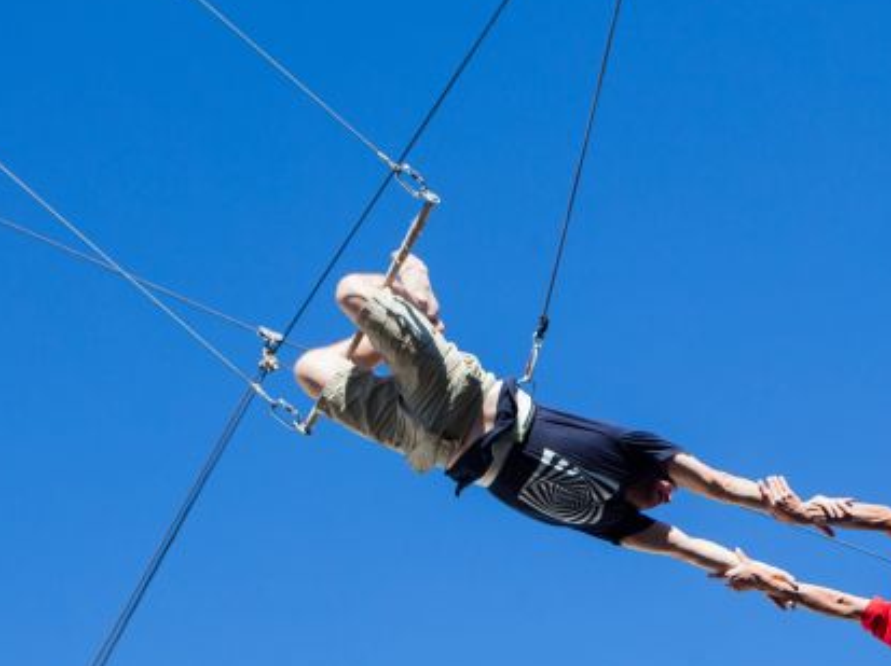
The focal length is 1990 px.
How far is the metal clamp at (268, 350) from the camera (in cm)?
873.4
